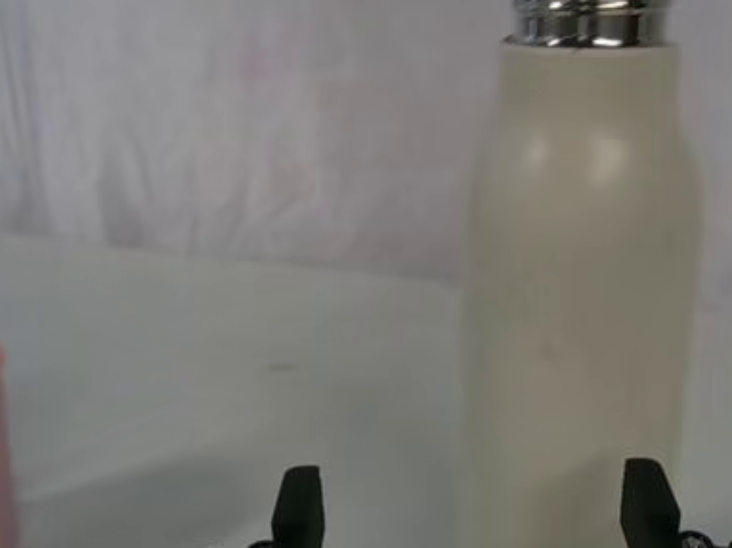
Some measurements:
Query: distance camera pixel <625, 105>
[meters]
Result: 0.178
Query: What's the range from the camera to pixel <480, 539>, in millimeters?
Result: 234
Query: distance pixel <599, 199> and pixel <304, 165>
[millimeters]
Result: 503
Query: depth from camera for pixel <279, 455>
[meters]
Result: 0.383
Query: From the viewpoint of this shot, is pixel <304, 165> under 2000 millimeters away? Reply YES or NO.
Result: YES
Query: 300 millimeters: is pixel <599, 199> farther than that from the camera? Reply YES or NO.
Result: NO
